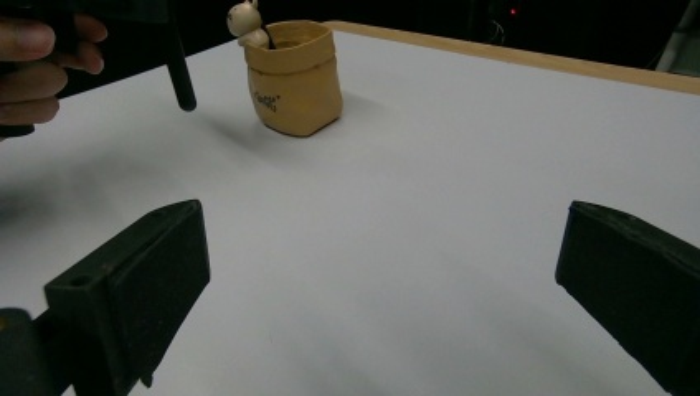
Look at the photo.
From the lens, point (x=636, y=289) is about 2.7 inches away.
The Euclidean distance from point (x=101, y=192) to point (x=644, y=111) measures 17.3 inches.
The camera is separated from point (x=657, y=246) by 2.6 inches.
